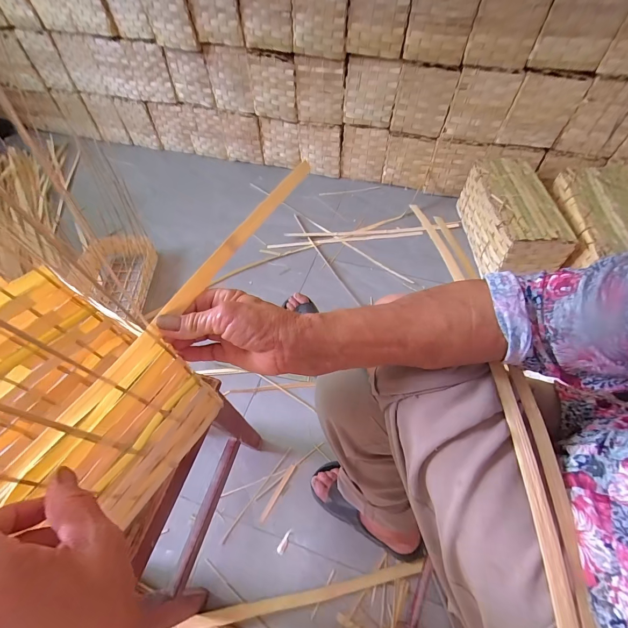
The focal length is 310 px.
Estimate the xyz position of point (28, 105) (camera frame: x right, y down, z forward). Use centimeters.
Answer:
(-148.4, -108.4, 161.6)

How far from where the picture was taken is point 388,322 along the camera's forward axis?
0.27 meters

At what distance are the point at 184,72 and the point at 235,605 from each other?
5.914 feet

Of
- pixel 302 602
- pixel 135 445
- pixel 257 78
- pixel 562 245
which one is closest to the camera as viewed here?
pixel 135 445

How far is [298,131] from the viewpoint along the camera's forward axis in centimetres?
131.6

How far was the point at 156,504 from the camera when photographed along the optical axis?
1.209 ft

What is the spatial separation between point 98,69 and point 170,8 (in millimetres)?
535

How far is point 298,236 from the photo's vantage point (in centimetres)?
116.5

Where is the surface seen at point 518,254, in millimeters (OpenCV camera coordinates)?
(564, -165, 856)

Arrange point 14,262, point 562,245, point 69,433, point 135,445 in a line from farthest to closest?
point 14,262, point 562,245, point 135,445, point 69,433

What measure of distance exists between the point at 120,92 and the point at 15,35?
501 mm

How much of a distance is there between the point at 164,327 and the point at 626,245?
108.8 cm

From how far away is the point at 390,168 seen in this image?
1.26 metres

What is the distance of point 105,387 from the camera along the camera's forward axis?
0.797ft

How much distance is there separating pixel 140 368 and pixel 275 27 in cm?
135.9

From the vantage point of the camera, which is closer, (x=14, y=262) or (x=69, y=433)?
(x=69, y=433)

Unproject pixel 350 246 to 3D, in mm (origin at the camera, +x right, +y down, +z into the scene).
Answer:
(133, -243, 1118)

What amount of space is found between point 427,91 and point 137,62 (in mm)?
1276

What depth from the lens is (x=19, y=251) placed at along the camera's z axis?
1.15m

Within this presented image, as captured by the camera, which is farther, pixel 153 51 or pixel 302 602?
pixel 153 51

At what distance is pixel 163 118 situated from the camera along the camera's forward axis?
1.52 metres

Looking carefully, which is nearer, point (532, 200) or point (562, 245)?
point (562, 245)

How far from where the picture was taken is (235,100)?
4.379 ft
